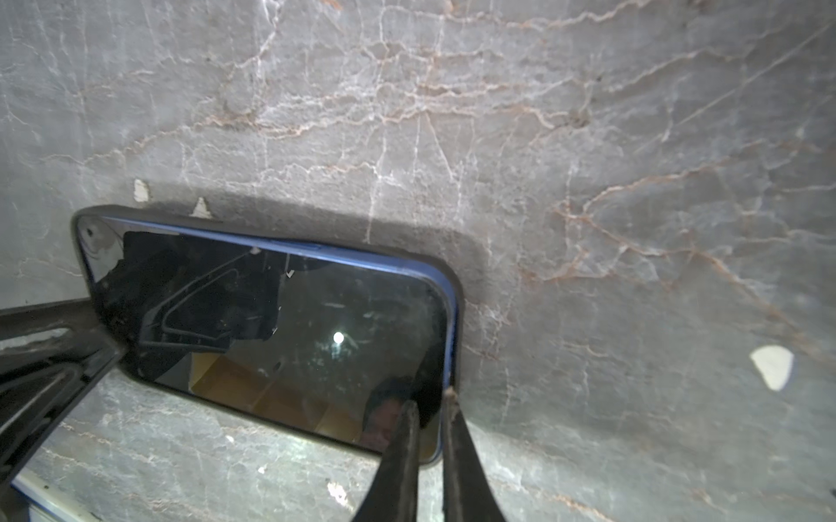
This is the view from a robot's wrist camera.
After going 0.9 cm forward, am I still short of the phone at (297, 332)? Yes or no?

yes

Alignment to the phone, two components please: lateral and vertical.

4.6 cm left; 1.5 cm up

